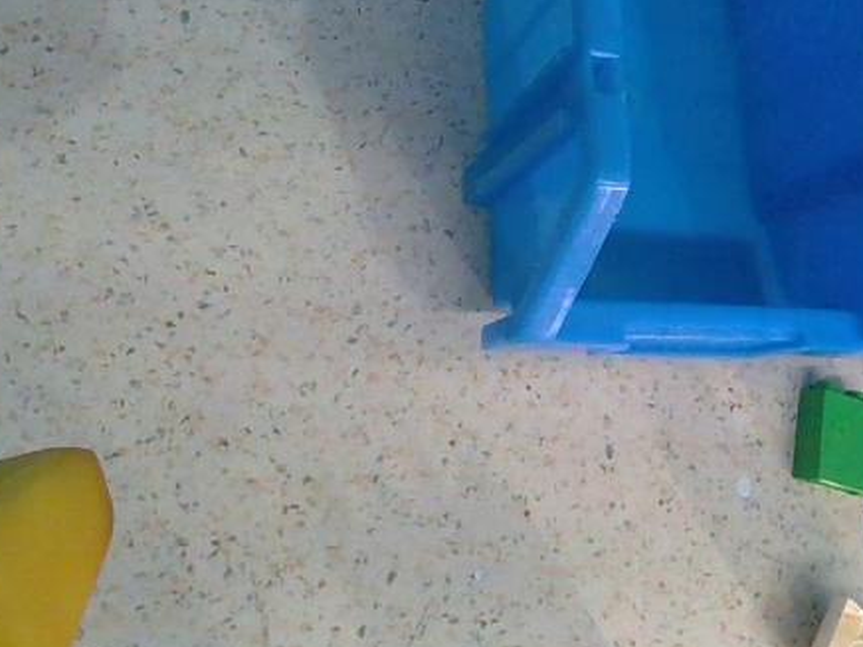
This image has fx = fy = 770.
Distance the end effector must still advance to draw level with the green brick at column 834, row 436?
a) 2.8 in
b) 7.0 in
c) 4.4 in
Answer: b
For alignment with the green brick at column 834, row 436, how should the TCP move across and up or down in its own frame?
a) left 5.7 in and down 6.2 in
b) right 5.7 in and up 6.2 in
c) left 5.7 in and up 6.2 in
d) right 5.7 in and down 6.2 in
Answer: d
